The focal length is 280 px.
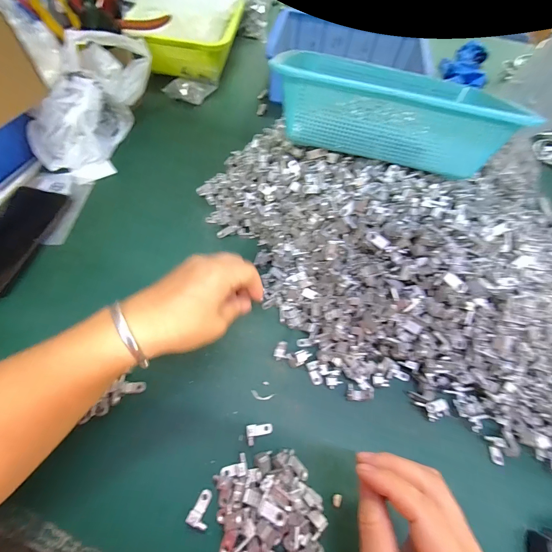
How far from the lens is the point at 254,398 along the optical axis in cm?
28.6

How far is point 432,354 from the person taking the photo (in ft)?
0.947

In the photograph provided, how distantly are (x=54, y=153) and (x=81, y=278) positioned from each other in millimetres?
201

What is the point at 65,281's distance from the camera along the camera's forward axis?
344 mm

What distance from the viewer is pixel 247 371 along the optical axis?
0.299 metres

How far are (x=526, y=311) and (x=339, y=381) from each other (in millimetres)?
208

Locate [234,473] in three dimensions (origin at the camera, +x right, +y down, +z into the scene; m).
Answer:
(-0.037, 0.179, 0.251)

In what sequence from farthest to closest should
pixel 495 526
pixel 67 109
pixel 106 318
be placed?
pixel 67 109 > pixel 495 526 > pixel 106 318

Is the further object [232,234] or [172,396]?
[232,234]

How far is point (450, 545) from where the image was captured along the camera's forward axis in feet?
0.512

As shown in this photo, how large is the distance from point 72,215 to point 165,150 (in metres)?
0.187

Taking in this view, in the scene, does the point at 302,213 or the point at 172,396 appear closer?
the point at 172,396

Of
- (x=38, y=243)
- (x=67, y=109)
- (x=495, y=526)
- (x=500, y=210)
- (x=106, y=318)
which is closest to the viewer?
(x=106, y=318)

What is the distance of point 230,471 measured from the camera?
0.827 ft

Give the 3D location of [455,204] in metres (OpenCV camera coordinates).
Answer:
(0.207, -0.083, 0.319)

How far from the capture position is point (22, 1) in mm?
363

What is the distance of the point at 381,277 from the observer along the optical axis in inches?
11.66

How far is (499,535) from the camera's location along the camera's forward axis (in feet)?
0.817

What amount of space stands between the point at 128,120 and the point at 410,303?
526 mm

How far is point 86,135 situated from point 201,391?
397mm

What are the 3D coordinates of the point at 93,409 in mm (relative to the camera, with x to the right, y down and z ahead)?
(-177, 130, 268)

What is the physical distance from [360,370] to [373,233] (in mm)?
147
